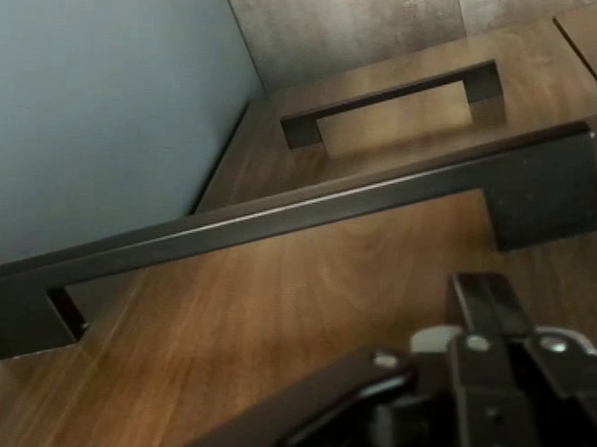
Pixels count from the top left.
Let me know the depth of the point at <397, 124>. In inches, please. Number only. 25.7
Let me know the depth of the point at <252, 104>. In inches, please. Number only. 34.6
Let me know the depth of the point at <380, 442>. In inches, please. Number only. 4.7
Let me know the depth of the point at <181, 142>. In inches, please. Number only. 26.5
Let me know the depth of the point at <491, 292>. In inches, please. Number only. 5.9
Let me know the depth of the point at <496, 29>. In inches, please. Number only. 31.5
